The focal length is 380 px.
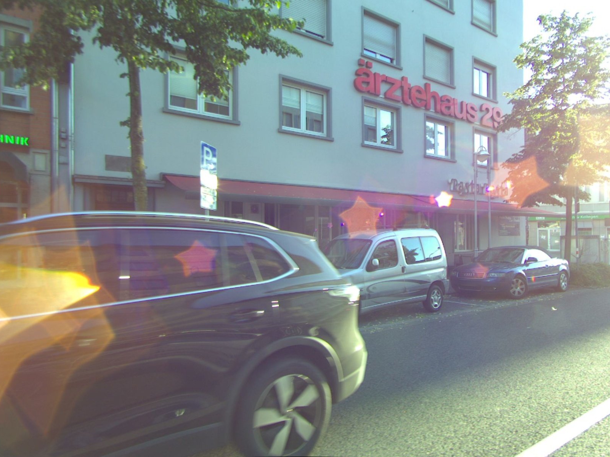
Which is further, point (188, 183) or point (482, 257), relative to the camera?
point (482, 257)

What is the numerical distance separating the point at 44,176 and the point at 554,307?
1132cm

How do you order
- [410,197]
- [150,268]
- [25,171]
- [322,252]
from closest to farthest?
1. [322,252]
2. [150,268]
3. [25,171]
4. [410,197]

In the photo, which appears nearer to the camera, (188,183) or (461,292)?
(188,183)

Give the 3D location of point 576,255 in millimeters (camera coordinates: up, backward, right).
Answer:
(-1069, -15412, 11016)

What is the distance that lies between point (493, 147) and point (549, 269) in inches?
344

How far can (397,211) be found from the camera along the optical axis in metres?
14.2

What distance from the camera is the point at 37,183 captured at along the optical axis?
779 cm

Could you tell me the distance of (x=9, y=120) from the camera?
25.1 ft

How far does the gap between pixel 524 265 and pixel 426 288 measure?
13.5ft

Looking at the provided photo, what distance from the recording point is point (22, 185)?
782 centimetres

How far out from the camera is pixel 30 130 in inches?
307

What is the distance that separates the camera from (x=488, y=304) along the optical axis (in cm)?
858

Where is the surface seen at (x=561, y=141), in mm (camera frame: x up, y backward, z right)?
(3077, -13927, 9383)

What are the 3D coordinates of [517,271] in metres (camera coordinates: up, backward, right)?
(-1.13, -10.24, 5.76)

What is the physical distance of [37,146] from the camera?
778 cm

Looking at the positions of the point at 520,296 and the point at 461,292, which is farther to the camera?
the point at 461,292

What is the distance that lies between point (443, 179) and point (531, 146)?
134 inches

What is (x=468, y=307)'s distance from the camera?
8.37 meters

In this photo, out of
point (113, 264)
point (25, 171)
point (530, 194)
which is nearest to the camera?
point (113, 264)

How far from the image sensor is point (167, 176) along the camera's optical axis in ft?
29.5

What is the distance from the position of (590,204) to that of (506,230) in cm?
2782

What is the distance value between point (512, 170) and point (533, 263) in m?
6.03
